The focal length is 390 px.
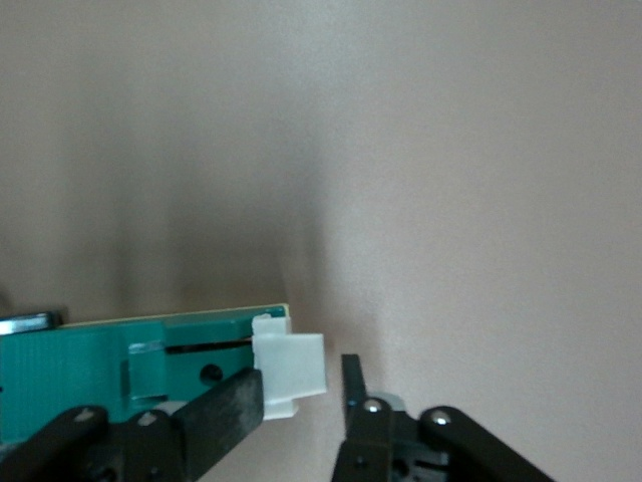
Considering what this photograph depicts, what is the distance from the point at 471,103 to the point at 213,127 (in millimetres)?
142

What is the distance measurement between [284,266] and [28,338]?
113mm

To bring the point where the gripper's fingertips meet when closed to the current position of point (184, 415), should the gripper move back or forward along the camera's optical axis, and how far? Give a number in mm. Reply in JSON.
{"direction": "back", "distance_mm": 49}

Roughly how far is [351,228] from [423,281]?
4.7cm

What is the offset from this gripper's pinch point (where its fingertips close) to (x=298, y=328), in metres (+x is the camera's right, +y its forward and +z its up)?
(-0.002, 0.032, 0.016)

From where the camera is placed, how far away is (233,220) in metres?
0.199

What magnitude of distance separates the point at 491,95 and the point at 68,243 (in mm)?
237

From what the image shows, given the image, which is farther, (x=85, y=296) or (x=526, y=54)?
(x=526, y=54)

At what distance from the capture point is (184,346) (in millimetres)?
153

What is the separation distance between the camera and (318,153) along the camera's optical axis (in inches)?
8.11

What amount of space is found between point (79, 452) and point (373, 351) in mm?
133

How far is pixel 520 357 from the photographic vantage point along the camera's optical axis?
0.202 metres

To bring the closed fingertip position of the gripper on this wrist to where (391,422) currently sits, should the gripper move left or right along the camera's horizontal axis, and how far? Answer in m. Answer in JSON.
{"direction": "right", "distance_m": 0.030}

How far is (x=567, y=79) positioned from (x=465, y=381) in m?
0.179

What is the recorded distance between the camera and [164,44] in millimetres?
206

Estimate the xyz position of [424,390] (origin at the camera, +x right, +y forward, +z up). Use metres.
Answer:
(0.052, 0.197, -0.075)

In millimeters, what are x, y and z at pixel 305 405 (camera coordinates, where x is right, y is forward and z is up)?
(-9, 193, -81)

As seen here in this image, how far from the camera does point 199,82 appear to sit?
0.673 feet

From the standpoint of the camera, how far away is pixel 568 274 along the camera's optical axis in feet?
0.686

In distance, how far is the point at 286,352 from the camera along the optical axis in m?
0.149

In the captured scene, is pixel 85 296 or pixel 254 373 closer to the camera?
pixel 254 373

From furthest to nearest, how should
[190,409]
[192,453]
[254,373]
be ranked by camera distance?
[254,373]
[190,409]
[192,453]

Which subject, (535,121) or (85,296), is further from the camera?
(535,121)

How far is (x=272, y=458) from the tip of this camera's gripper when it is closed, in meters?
0.054

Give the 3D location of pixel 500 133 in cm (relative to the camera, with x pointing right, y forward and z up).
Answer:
(9.8, 21.4, 6.1)

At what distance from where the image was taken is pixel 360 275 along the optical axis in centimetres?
20.1

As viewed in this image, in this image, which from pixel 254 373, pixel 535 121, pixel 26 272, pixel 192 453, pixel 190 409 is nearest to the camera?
pixel 192 453
